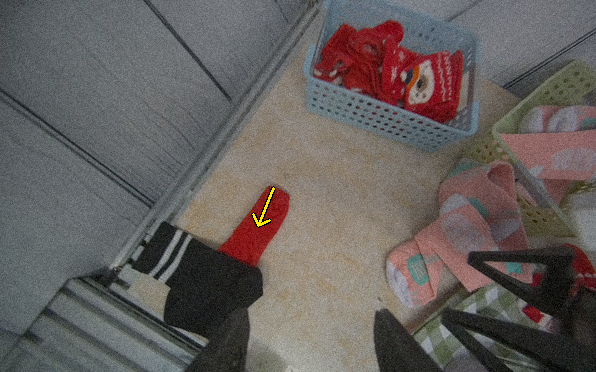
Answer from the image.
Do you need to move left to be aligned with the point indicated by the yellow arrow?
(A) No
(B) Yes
(B)
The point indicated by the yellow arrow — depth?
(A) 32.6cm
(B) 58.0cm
(A)
